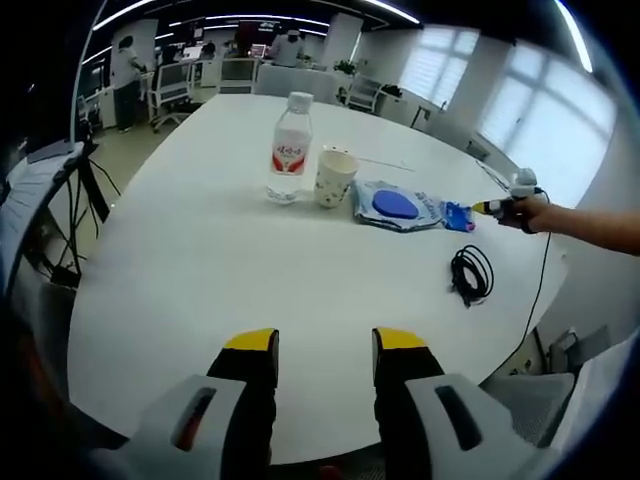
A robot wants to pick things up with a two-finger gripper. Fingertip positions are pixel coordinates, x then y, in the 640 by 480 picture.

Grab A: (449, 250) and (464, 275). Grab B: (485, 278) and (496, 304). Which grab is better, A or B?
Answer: A

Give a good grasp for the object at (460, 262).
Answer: [[451, 250], [465, 269]]

